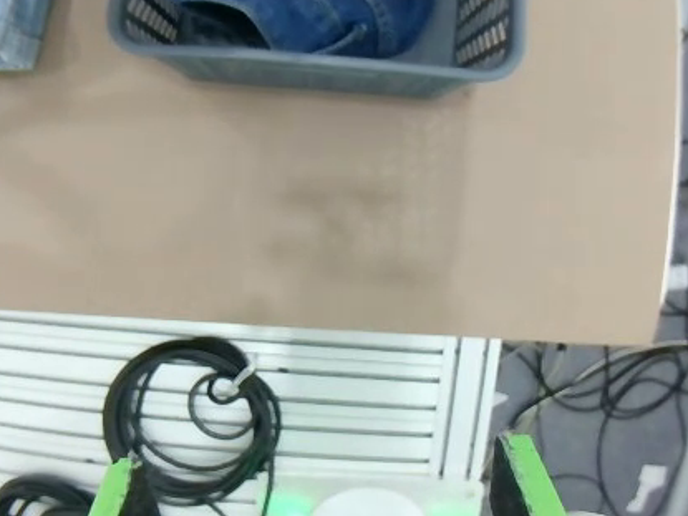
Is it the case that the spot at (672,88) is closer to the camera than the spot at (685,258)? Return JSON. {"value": true}
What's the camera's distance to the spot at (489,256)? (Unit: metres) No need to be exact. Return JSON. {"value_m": 0.44}
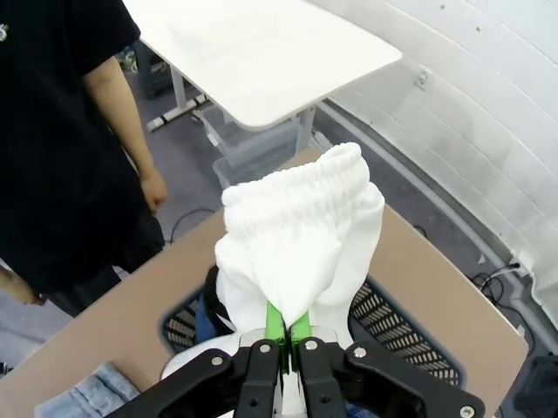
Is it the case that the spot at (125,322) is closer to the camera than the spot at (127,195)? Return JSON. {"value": true}
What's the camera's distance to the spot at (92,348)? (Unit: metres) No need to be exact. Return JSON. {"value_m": 0.39}
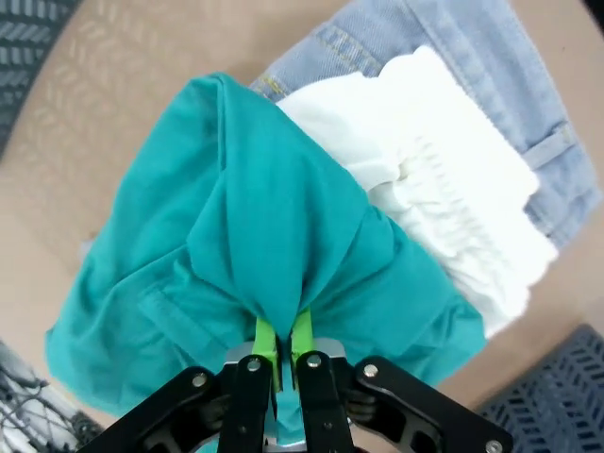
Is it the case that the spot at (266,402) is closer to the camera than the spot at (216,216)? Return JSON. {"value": true}
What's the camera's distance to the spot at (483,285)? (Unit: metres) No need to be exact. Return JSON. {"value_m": 0.16}
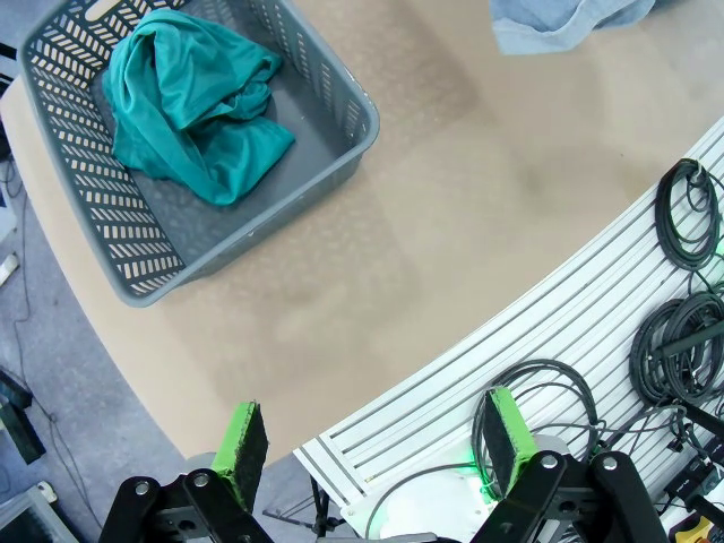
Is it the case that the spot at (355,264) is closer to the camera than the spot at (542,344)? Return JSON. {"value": true}
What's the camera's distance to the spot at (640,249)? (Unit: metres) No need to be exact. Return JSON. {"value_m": 0.54}
